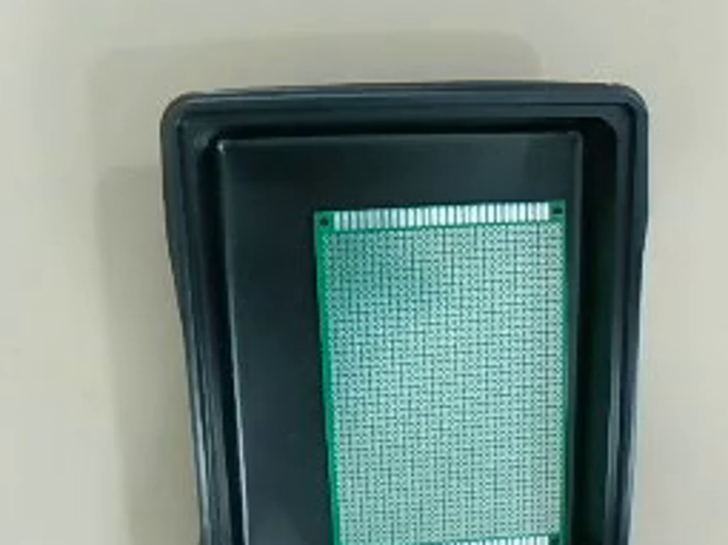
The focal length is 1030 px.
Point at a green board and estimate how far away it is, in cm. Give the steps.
Position in the image: (443, 298)
Opposite edges: (324, 388), (566, 377)
Size in pixels = sqrt((566 - 324)^2 + (388 - 377)^2) = 242 px
Real size ≈ 7.9 cm
Depth = focal length * real size / size in pixels = 1030 * 7.9 / 242 = 33.6 cm
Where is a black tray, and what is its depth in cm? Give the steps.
Position in the image: (255, 161)
Opposite edges: (190, 394), (632, 376)
Size in pixels = sqrt((632 - 190)^2 + (394 - 376)^2) = 442 px
Real size ≈ 13.1 cm
Depth = focal length * real size / size in pixels = 1030 * 13.1 / 442 = 30.5 cm
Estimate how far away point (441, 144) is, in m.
0.30
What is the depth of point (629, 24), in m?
0.30
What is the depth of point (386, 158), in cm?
30.6
